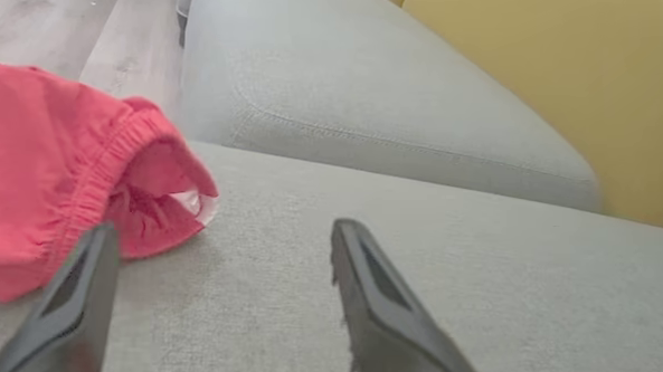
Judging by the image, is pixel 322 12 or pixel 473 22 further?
pixel 473 22

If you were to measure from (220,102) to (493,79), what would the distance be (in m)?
0.588

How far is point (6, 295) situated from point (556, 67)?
101.6 centimetres

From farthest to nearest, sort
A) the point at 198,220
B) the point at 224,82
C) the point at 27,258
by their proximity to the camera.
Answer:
1. the point at 224,82
2. the point at 198,220
3. the point at 27,258

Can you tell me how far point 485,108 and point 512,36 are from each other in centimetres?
39.2

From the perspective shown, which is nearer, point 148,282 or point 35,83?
point 35,83

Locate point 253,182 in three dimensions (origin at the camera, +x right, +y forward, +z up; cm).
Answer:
(-6.0, 41.5, 0.3)

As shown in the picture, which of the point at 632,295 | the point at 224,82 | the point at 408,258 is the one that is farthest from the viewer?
the point at 224,82

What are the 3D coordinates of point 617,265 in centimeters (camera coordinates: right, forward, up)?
(22.3, 48.1, -6.3)

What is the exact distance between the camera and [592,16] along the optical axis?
99.9cm

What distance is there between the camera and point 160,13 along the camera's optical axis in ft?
6.712

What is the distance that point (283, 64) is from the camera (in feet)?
2.514

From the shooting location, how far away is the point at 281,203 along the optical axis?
392 millimetres

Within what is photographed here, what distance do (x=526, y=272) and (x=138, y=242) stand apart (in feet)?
0.899

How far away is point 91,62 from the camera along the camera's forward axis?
1.455 metres

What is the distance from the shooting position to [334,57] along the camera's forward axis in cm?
83.4

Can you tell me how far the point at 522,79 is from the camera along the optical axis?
1121 millimetres

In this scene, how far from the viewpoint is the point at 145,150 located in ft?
0.882

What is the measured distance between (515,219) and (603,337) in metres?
0.151

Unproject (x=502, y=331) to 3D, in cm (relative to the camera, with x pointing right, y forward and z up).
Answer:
(9.8, 34.3, -8.5)

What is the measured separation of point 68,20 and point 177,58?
1.331 ft

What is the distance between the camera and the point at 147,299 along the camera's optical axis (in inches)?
10.43
